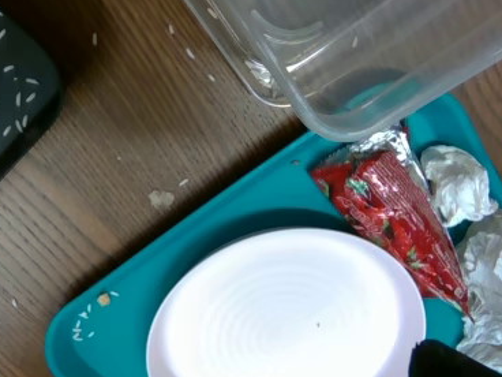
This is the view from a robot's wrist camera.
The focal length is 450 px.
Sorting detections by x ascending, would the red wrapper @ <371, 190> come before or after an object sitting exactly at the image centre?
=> after
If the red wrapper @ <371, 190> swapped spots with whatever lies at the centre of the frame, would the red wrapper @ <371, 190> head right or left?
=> left
